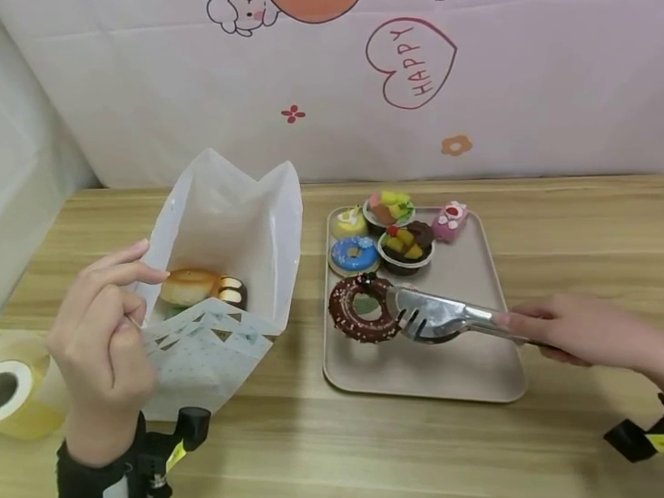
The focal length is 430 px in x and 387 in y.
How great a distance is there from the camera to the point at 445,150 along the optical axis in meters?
0.695

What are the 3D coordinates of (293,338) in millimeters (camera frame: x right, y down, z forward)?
(-51, 128, 564)

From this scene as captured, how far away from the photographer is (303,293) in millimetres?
601

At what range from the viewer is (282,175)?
0.440m

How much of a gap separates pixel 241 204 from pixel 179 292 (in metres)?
0.164

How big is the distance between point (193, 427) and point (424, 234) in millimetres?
379

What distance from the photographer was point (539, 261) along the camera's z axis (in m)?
0.652

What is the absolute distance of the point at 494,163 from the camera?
72.6 cm

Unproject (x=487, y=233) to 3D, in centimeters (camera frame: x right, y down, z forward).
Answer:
(22.7, -2.8, 68.5)

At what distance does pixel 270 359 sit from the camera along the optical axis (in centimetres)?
55.0

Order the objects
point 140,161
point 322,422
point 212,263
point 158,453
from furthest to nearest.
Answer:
point 140,161, point 212,263, point 322,422, point 158,453

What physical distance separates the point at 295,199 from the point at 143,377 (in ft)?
0.727

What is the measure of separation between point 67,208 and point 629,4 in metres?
0.873

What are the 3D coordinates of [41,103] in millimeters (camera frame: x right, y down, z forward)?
(-454, -253, 602)

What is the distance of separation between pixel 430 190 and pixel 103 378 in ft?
2.072

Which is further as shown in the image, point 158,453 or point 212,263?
point 212,263

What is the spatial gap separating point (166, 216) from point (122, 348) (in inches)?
4.90

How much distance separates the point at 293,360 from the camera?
54.3cm

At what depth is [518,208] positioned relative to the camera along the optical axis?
0.721m

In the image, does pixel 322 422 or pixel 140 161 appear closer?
pixel 322 422

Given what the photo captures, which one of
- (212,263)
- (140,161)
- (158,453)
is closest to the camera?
(158,453)

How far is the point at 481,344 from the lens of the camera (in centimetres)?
54.7
